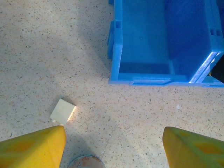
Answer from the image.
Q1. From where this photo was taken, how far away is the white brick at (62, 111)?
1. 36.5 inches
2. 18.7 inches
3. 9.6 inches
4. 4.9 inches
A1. 3

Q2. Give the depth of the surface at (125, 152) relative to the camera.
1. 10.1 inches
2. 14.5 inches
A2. 1

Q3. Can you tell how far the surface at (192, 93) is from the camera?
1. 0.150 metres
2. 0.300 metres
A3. 2

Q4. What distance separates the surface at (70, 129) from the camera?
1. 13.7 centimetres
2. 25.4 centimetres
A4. 2

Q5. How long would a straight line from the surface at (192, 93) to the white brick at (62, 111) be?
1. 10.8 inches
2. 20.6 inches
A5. 1

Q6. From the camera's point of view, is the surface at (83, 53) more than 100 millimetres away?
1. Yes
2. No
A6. 1

